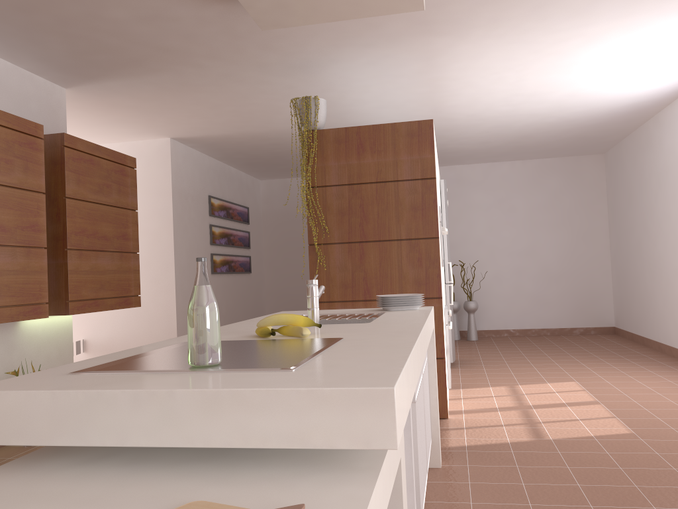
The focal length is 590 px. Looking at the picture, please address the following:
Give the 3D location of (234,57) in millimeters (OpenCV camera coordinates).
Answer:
(-714, -1345, 4022)

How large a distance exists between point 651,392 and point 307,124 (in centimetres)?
322

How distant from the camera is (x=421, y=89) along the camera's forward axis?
4897 millimetres

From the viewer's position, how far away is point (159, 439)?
3.34 feet

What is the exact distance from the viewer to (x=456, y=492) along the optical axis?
2.59m

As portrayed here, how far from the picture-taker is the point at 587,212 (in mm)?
8198

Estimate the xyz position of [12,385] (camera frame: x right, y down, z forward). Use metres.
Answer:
(-0.63, 0.25, 1.14)

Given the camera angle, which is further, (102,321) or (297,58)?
(102,321)

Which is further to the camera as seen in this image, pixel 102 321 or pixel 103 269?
pixel 102 321

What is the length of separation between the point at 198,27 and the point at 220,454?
3006 mm

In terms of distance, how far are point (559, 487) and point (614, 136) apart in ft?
18.4

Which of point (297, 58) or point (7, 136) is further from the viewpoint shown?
point (297, 58)

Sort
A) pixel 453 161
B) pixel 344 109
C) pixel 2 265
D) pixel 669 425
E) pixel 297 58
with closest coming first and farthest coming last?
pixel 2 265 < pixel 669 425 < pixel 297 58 < pixel 344 109 < pixel 453 161

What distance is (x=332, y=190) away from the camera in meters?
4.06

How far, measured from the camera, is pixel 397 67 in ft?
14.3

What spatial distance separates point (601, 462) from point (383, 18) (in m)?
2.71

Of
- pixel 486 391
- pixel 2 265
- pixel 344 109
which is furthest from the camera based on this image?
pixel 344 109

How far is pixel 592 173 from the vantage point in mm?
8202

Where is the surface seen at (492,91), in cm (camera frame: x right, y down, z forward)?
(133, -140, 506)

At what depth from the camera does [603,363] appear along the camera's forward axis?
5752mm

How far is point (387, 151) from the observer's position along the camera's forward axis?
3996mm

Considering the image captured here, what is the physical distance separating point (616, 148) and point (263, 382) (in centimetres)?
771

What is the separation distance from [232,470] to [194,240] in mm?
5799
